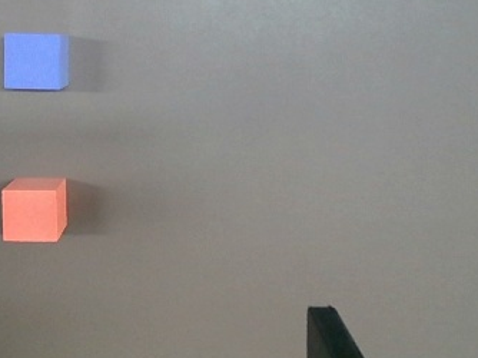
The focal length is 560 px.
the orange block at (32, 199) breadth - 7 centimeters.
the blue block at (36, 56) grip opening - 7 centimeters.
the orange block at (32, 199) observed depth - 62 centimeters.
